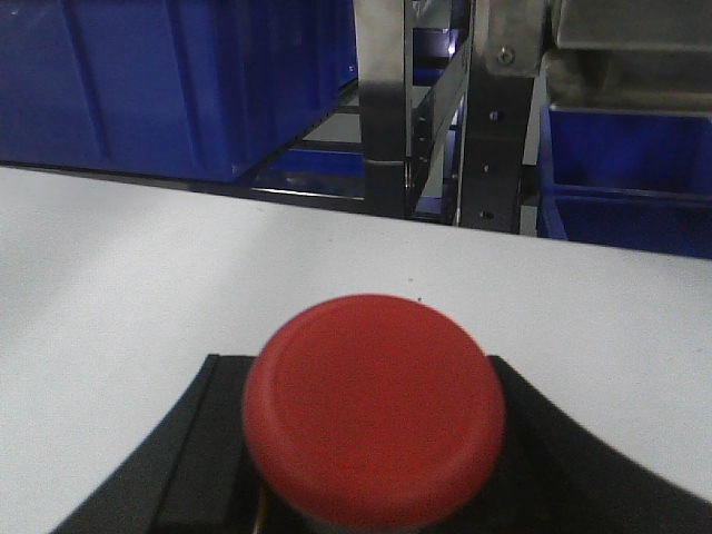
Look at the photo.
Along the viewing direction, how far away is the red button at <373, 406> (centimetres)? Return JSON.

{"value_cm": 8.0}

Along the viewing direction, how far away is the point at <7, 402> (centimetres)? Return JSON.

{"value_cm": 25.6}

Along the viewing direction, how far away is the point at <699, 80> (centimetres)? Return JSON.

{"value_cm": 27.9}

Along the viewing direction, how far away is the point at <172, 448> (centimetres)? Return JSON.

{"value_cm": 8.5}

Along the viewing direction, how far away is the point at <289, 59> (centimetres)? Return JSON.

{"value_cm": 53.4}

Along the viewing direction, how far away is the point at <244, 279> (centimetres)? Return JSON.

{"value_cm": 31.5}

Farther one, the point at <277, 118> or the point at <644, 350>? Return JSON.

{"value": "point at <277, 118>"}

